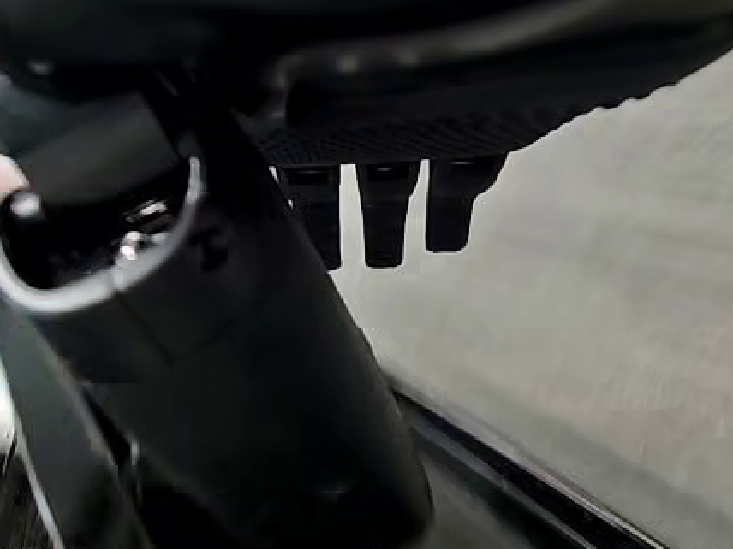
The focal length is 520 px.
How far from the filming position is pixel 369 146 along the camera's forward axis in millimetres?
81

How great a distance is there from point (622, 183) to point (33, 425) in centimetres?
69.1

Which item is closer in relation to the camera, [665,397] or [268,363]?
[268,363]

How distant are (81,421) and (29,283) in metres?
0.04

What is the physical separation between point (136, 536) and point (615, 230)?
2.143 feet

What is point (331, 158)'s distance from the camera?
0.08m

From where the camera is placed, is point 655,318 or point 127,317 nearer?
point 127,317

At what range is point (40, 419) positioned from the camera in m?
0.07

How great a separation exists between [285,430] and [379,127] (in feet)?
0.14

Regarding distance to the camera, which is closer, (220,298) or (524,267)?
(220,298)

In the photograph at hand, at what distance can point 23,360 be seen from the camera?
68mm

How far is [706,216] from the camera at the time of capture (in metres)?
0.58

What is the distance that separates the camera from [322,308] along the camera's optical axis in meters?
0.07

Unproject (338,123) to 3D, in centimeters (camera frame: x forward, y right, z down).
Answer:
(6.5, -0.4, -1.8)

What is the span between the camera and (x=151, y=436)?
5.8 cm

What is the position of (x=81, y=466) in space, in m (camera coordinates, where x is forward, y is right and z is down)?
(0.080, -0.046, 0.031)

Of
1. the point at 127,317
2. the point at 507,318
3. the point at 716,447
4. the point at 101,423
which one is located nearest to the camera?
the point at 127,317

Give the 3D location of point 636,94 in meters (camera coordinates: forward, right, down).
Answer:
(0.064, 0.031, -0.021)

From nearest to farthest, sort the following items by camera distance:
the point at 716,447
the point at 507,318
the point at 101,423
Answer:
the point at 101,423
the point at 716,447
the point at 507,318

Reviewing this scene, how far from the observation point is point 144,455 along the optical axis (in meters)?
0.06

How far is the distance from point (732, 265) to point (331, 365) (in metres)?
0.61

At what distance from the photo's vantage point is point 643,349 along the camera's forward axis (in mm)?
579

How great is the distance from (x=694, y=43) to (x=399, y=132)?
35 millimetres
